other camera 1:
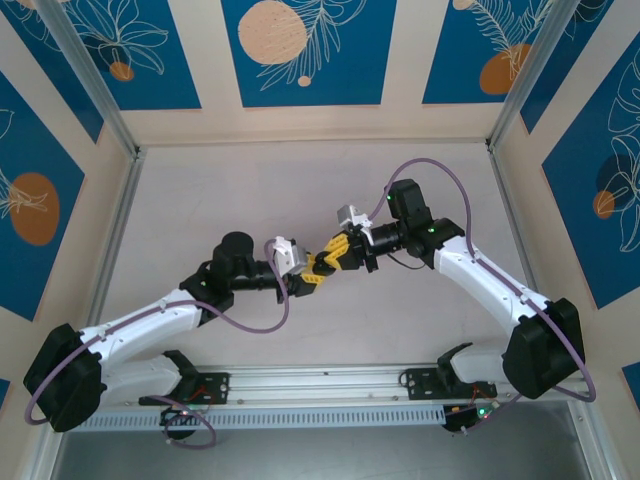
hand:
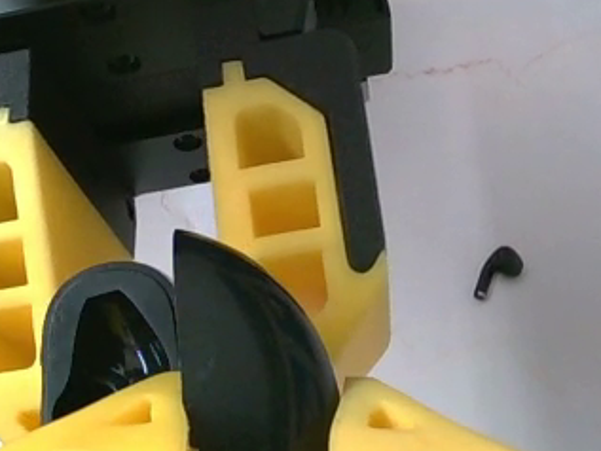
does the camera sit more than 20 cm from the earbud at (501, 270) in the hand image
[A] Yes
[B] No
[A]

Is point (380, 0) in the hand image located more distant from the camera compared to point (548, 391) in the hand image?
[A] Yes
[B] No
[B]

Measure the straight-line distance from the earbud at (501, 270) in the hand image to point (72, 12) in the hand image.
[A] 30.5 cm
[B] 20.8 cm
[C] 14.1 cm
[A]

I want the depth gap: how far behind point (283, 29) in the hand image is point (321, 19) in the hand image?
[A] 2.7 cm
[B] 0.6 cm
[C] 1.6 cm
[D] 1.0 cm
[A]

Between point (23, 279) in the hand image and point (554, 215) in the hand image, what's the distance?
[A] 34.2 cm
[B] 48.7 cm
[A]

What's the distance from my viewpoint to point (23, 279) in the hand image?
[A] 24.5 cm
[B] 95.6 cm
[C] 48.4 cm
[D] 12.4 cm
[D]

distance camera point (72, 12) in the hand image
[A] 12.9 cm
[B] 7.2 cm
[A]

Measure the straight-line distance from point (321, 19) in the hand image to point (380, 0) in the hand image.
1.2 cm

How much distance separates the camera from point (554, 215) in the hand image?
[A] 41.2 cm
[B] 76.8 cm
[A]

